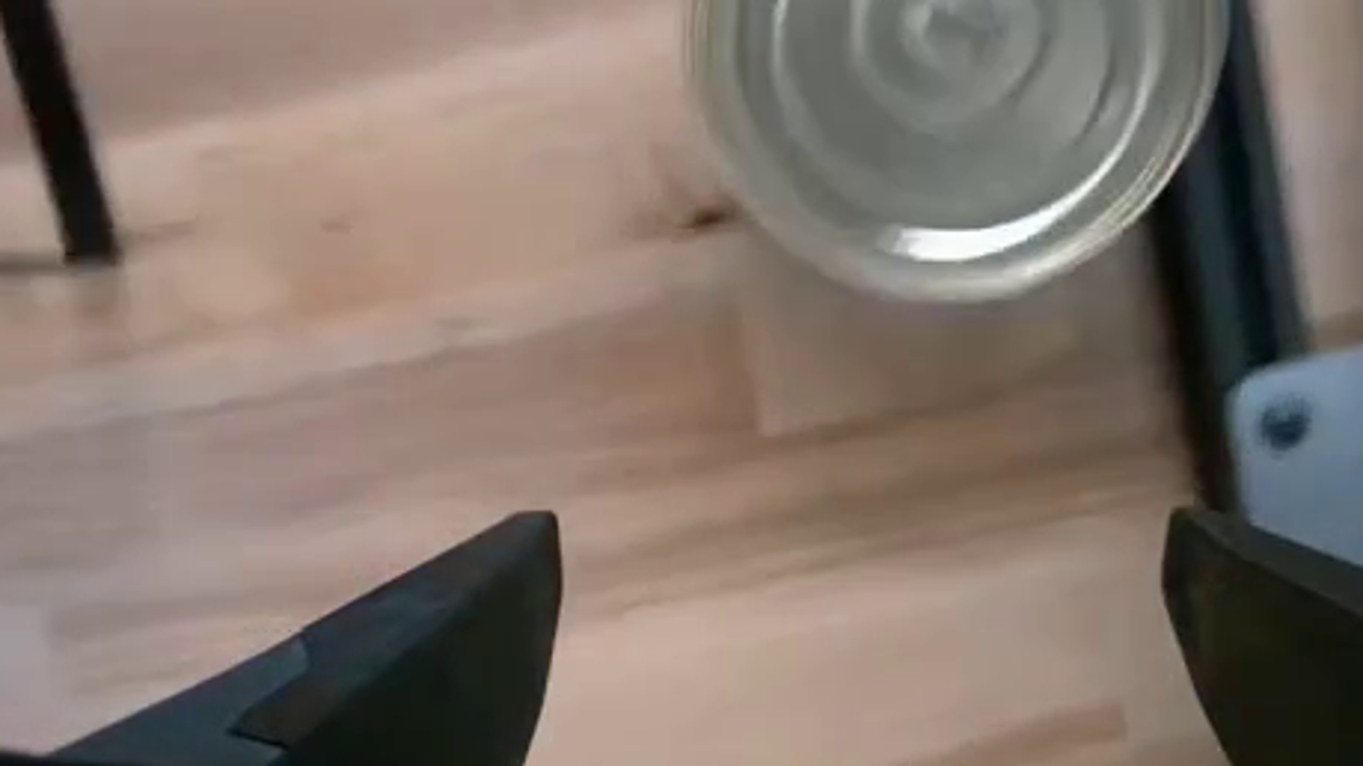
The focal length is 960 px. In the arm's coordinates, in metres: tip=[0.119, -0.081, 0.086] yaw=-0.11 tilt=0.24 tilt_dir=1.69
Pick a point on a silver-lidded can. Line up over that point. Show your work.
Silver-lidded can: pixel (960, 16)
Where the gripper would land: (859, 410)
Error right in the picture ~ 0.015 m
Error up in the picture ~ 0.072 m
Picture right, in the arm's axes = (cos(yaw), sin(yaw)) = (cos(-0.11), sin(-0.11)) = (0.994, -0.110)
Picture up, in the arm's axes = (-sin(yaw), cos(yaw)) = (0.110, 0.994)
Move = error right * picture right + error up * picture up = 0.015 * (0.994, -0.110) + 0.072 * (0.110, 0.994) = (0.023, 0.070) m
New position = tip + move = (0.119, -0.081) + (0.023, 0.070) = (0.142, -0.011) m
Length of the move = sqrt(0.023**2 + 0.070**2) = 0.074 m
Lined up before the move (within 0.02 m)? 0.074 >= 0.02, so no
